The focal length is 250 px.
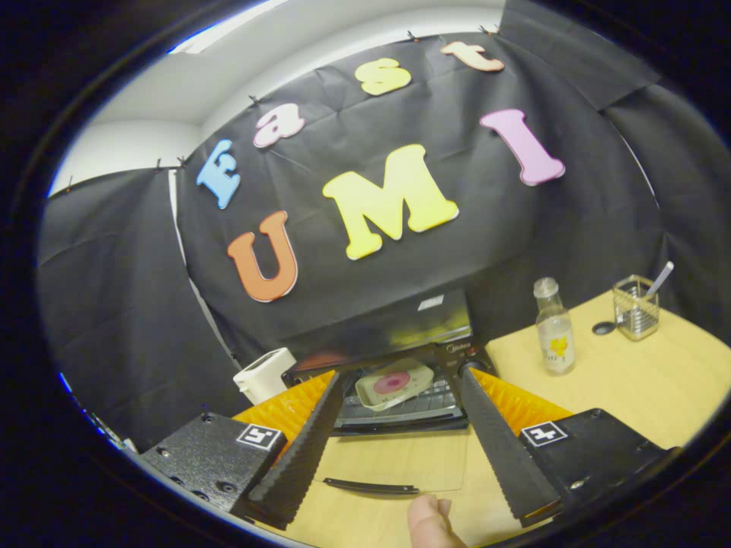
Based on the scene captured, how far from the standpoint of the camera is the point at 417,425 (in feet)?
1.068

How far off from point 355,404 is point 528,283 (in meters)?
0.558

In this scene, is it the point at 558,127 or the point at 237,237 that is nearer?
the point at 558,127

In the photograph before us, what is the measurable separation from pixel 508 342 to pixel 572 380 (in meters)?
0.255

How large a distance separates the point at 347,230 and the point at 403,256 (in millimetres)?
194

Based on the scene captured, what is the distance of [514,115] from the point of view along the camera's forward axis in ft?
1.597

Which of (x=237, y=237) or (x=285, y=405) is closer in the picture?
(x=285, y=405)

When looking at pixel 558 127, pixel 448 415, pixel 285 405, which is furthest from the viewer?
pixel 558 127

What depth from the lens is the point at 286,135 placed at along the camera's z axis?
2.493 ft

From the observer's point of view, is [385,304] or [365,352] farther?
[385,304]

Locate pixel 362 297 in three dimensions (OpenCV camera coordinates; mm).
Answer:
(-11, 82, 739)

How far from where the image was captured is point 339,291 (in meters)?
0.761

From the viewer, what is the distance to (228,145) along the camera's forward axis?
85.6 centimetres

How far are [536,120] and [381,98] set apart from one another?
1.723 feet

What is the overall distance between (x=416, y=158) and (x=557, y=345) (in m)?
0.648

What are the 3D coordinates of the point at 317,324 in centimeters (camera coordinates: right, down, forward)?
(-16.4, 19.2, 80.3)

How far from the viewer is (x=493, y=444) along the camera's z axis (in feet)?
0.228

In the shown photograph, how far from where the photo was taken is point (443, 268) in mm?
647

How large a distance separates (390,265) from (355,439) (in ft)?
1.706

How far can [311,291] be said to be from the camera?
0.795 meters

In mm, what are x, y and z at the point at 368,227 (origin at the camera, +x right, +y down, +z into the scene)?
(8, -154, 709)

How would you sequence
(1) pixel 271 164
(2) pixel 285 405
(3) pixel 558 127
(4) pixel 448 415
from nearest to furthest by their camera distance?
(2) pixel 285 405 → (4) pixel 448 415 → (3) pixel 558 127 → (1) pixel 271 164

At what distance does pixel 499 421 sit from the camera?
74 millimetres
